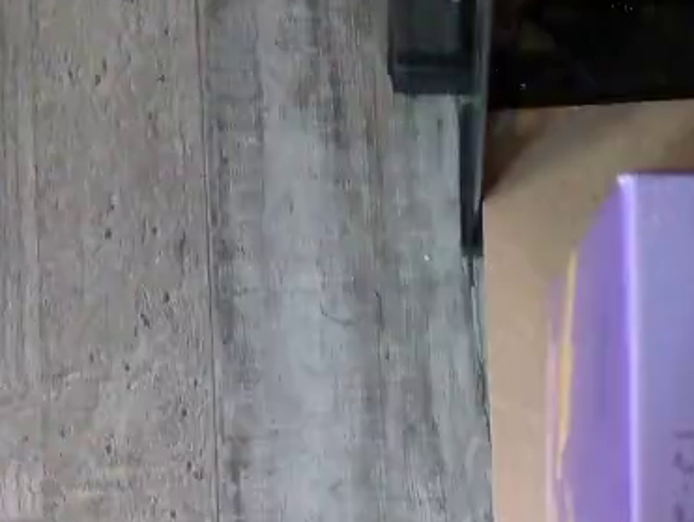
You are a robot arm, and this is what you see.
Input: Which is farther out, the surface at x=416, y=311 or the light-brown board at x=535, y=188? Reply in plain English.
Output: The farther one is the surface at x=416, y=311.
Input: The surface at x=88, y=298 is further than the surface at x=535, y=2 by how much? No need to be exact. Reply in plain English.
Output: Close to 14 cm.
Input: Tell me the distance from the camera to the surface at x=279, y=440. No need to be exact. Reply in plain English.
Output: Roughly 37 cm.
Input: Would you say the surface at x=77, y=283 sits under 68 cm away from the camera?
Output: yep
Input: For the log: distance between the light-brown board at x=535, y=188 and the surface at x=279, y=15? No need to be exact. Reply in plain English.
Output: Roughly 13 cm in a straight line.
